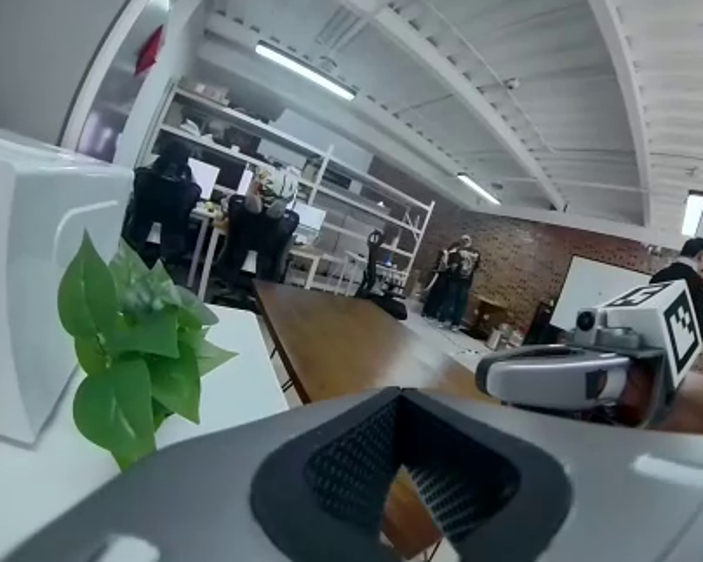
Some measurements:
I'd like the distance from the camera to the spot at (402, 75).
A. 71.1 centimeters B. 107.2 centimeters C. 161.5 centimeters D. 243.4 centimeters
D.

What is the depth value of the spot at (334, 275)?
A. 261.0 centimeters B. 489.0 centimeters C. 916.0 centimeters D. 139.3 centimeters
B.

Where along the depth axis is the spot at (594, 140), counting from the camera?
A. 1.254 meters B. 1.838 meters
B.

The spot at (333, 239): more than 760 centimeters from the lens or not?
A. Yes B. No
B.

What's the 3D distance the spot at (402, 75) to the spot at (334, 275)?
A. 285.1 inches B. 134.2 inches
B.

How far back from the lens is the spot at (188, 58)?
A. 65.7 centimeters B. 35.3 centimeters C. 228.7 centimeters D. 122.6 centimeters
C.

